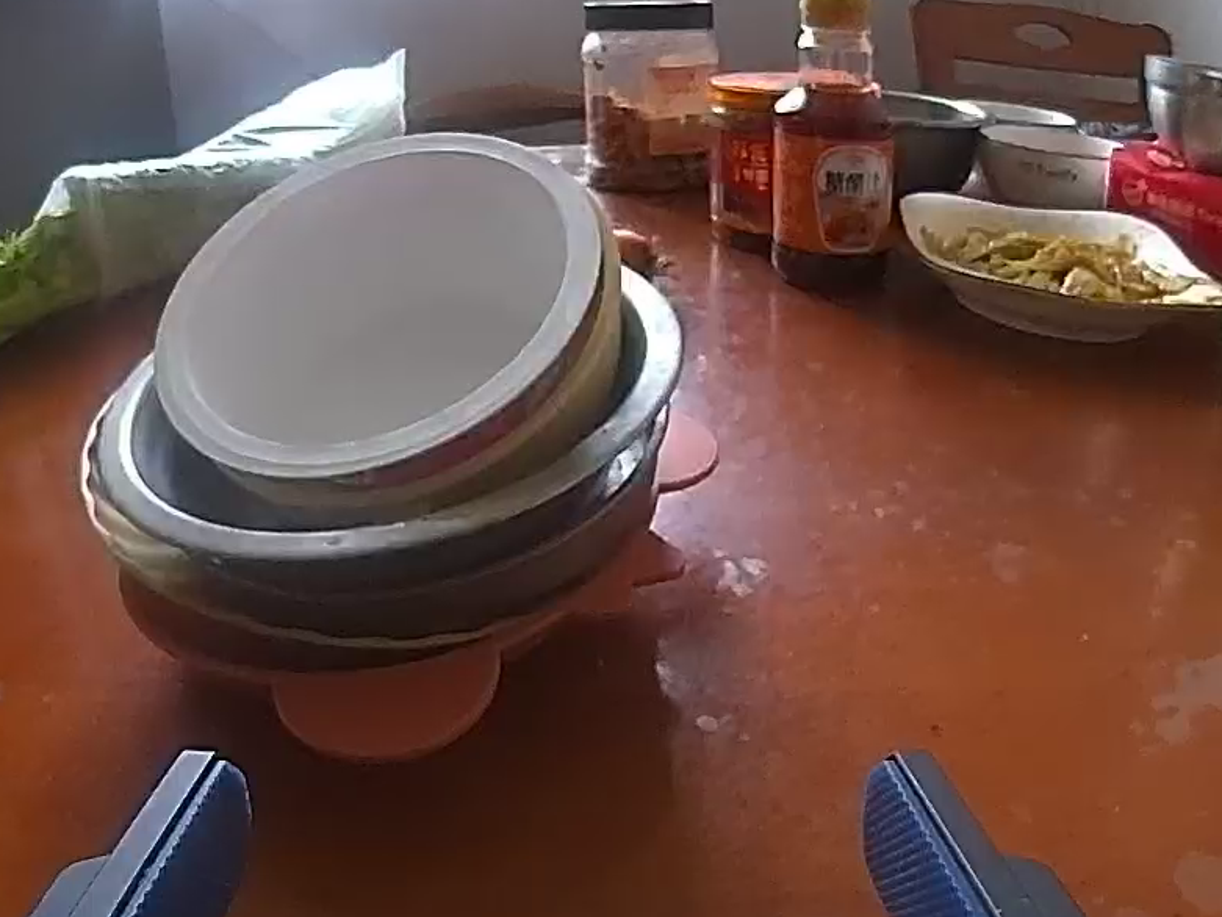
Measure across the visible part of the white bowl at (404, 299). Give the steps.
True size: about 10.7 cm
Opposite edges: (189, 442), (583, 187)
Size in the image = sqrt((583 - 189)^2 + (442 - 187)^2) = 469 px
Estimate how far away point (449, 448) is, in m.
0.19
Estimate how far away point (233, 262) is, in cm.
23.5
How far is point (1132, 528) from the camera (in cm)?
27.9
